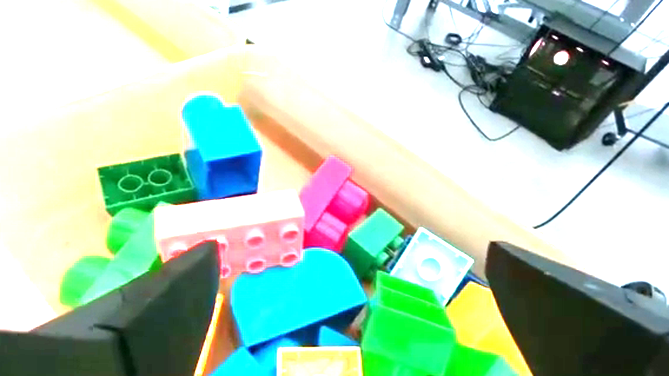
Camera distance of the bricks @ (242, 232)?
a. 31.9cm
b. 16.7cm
b.
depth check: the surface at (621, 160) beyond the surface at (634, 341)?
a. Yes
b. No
a.
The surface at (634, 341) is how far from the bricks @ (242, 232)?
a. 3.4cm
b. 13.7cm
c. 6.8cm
b.
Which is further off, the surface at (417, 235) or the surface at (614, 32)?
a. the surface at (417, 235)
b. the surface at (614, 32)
b.
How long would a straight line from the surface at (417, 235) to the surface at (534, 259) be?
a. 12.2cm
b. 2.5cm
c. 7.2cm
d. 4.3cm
a.
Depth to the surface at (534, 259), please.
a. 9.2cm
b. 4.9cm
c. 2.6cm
a.
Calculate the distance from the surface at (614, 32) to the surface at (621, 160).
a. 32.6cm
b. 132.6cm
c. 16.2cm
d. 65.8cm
d.
